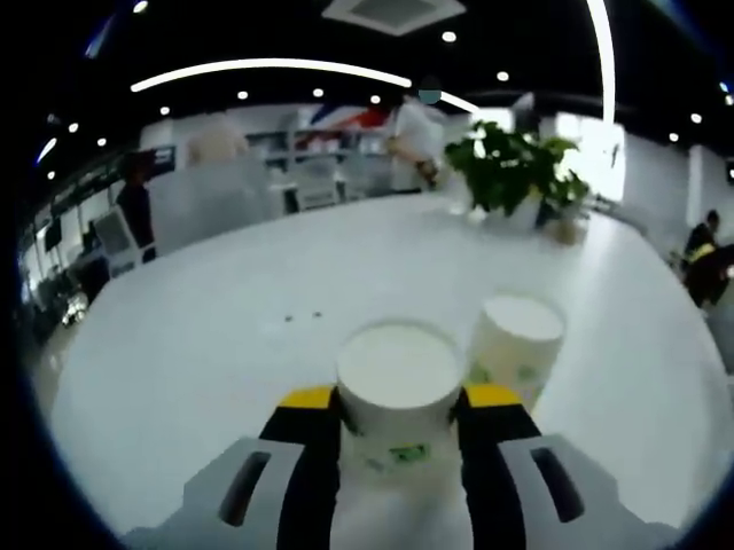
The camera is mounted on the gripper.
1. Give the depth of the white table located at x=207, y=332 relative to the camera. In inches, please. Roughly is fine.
9 inches
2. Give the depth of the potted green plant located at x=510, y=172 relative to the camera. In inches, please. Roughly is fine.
18 inches
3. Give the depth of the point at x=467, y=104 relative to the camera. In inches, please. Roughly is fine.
171 inches
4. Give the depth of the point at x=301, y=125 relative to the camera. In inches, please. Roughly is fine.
159 inches
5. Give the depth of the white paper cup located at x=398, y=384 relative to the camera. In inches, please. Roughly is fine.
3 inches
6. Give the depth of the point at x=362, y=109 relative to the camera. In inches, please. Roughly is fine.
187 inches
